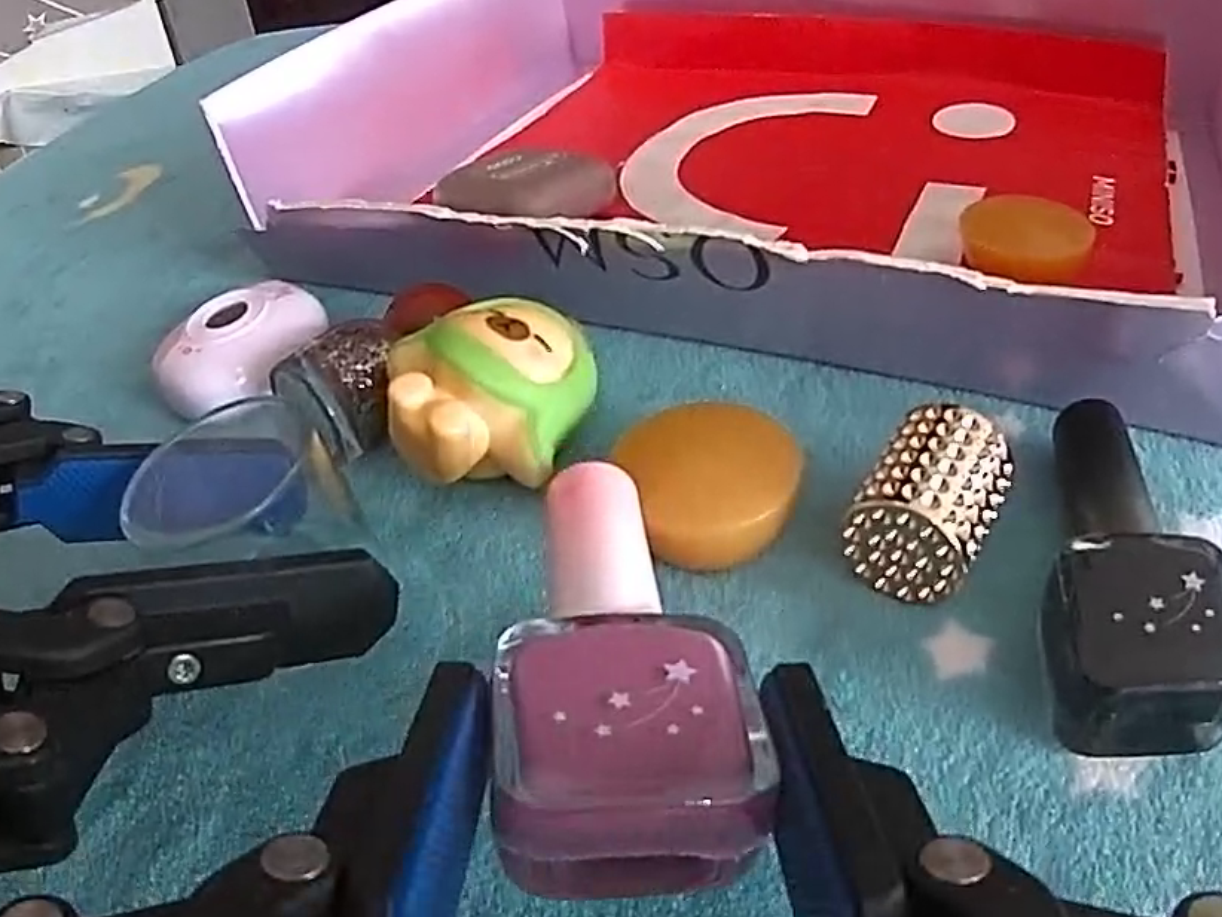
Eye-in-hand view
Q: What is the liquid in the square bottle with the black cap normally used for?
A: Painting nails
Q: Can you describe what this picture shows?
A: A gripper holds a purple nail polish bottle above a teal fabric surface with assorted small items, a second gripper at the left, and an open box with a red inside in the background.
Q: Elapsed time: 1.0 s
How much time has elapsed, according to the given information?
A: The elapsed time is 1.0 s.
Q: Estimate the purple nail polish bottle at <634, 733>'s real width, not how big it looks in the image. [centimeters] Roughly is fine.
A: Close to 3 centimeters.
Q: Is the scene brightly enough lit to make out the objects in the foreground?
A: Yes, the lighting is bright enough to see the foreground objects clearly.
